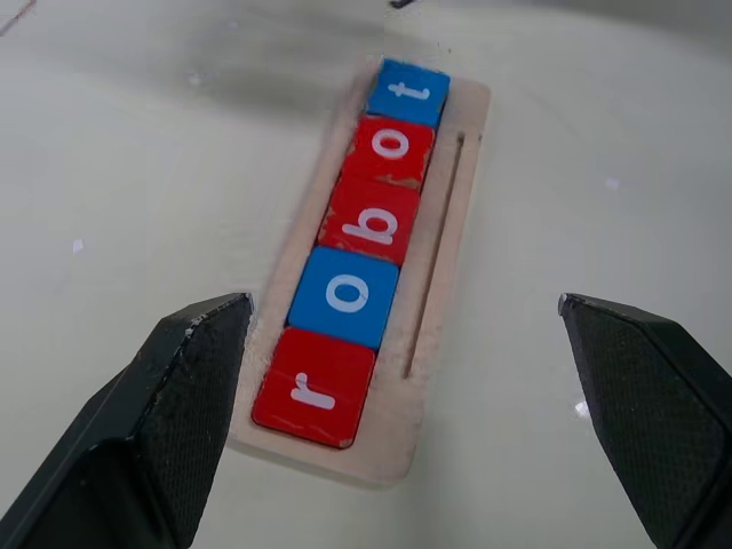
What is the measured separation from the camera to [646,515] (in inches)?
2.76

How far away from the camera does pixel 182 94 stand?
20.2 cm

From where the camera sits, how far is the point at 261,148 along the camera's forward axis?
0.19 metres

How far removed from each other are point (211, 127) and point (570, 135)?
0.515ft

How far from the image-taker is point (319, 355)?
14.3 centimetres

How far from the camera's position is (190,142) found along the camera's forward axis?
191 mm

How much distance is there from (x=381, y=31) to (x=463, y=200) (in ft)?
0.35

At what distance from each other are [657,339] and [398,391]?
0.09 meters

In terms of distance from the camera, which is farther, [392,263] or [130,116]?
[130,116]

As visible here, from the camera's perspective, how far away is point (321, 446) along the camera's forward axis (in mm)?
135

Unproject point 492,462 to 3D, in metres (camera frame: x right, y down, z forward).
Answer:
(0.039, 0.058, 0.139)

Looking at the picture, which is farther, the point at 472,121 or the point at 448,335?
the point at 472,121

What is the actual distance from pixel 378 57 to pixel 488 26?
0.06 m

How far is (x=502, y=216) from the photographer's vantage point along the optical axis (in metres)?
0.18

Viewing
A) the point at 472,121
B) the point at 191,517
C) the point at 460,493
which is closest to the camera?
the point at 191,517

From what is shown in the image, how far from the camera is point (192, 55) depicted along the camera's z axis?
212 millimetres

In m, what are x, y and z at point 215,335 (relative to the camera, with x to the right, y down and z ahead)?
(-0.027, 0.011, 0.081)

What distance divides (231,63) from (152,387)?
0.19m

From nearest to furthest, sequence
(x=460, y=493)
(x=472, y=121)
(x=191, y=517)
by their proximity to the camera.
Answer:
(x=191, y=517) → (x=460, y=493) → (x=472, y=121)

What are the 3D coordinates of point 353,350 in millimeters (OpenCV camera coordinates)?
(-4, 24, 144)

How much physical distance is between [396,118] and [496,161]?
46 millimetres

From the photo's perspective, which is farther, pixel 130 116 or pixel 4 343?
pixel 130 116

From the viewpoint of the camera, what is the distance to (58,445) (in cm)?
5.7
